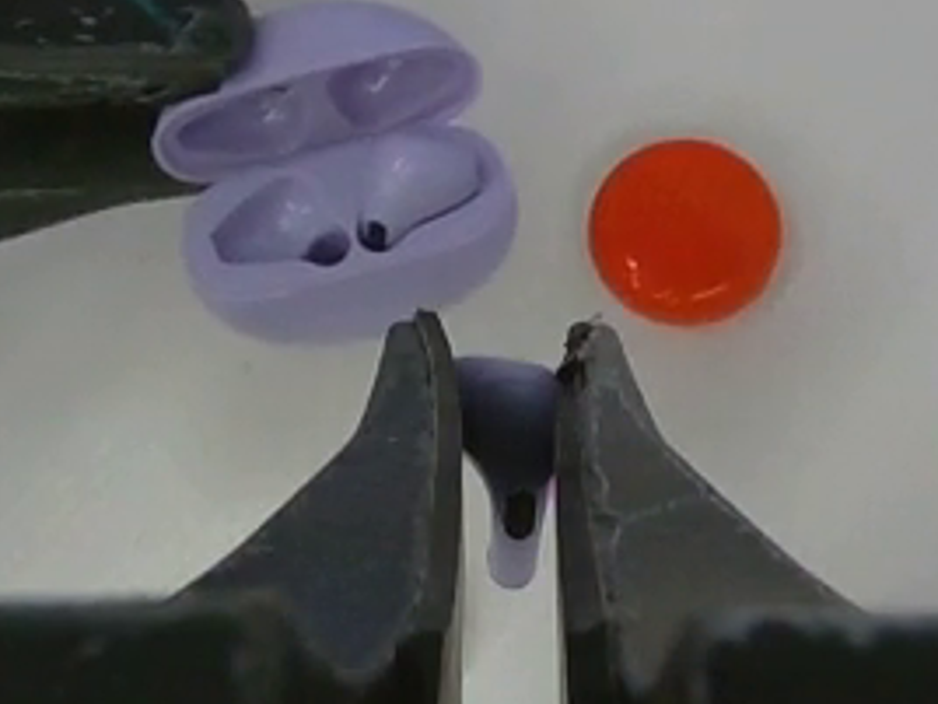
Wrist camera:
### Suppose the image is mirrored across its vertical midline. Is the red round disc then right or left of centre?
left

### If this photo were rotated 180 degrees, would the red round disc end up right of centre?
no

